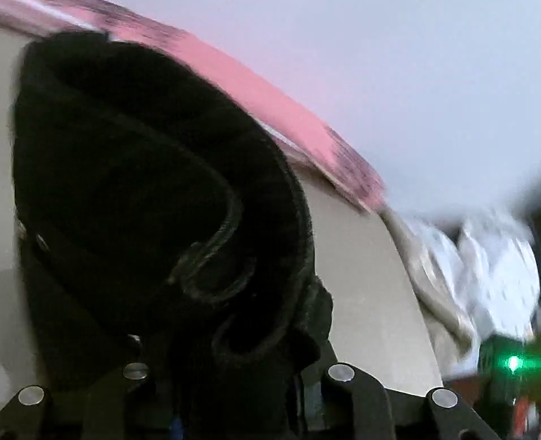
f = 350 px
What is the true 3D distance from the spot at pixel (478, 328) to the pink striped blanket at pixel (236, 69)? In cm, please. -> 110.2 cm
Camera distance of the pink striped blanket at pixel (236, 69)? In cm, please. -> 51.4 cm
Identify the one closer to the camera: the spot at pixel (2, 110) or the green light at pixel (516, 364). -> The green light at pixel (516, 364)
is the spot at pixel (9, 310) behind the spot at pixel (507, 309) depth-wise
Reply YES or NO. -> NO
